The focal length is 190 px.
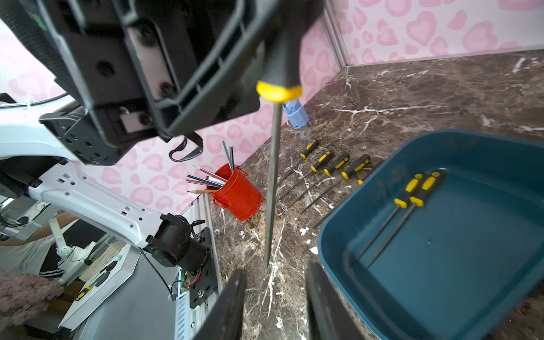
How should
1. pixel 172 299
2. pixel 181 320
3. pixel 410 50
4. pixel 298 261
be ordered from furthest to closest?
1. pixel 410 50
2. pixel 172 299
3. pixel 181 320
4. pixel 298 261

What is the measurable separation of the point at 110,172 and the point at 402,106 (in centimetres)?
86.0

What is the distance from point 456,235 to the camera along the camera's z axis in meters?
0.23

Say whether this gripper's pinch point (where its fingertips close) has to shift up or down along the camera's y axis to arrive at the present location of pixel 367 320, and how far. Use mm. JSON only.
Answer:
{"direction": "down", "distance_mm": 84}

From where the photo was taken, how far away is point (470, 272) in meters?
0.21

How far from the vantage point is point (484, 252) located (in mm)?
212

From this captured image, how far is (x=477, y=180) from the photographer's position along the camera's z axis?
0.843 ft

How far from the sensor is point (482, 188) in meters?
0.25

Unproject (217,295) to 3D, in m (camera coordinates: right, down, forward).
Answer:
(-0.110, 0.243, 0.397)

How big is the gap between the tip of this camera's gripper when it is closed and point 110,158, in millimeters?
223

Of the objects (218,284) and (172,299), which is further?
(172,299)

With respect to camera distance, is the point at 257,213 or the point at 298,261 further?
the point at 257,213

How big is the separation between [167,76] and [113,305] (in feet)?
2.68

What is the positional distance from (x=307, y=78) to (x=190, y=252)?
693 mm

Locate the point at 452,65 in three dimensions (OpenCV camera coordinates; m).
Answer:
(0.406, -0.218, 0.422)

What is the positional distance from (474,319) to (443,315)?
2.4 centimetres

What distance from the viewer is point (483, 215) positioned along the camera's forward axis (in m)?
0.23

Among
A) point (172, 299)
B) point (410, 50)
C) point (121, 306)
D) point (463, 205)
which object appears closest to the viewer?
point (463, 205)

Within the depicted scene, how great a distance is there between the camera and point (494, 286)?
7.56 inches

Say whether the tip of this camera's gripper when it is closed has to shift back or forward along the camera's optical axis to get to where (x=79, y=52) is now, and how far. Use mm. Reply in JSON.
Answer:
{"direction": "back", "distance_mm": 20}

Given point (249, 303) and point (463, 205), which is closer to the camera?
point (463, 205)

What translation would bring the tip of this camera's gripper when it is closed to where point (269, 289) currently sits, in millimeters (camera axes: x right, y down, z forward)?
(-6, 147, 245)

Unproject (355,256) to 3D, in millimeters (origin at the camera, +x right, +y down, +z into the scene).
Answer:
(129, 121, 287)

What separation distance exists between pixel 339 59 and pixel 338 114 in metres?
0.33

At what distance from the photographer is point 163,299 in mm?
482

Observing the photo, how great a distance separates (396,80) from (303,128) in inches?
10.83

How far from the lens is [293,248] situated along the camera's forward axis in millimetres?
362
